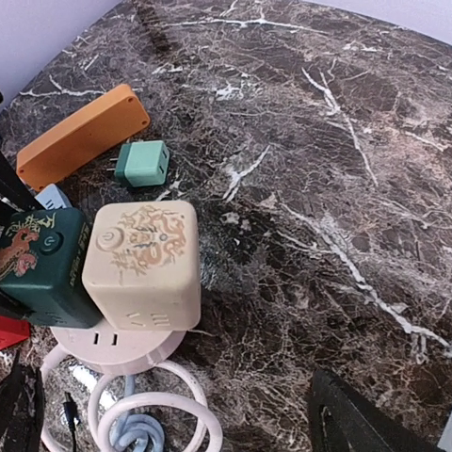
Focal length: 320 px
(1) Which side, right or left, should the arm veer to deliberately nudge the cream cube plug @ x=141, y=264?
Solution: left
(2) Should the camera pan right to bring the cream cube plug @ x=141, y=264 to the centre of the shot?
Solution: no
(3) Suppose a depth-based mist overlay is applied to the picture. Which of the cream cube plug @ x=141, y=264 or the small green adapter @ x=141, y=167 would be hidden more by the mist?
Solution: the small green adapter
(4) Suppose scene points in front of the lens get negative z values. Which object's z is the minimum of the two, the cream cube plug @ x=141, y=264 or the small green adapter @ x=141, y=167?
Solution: the small green adapter
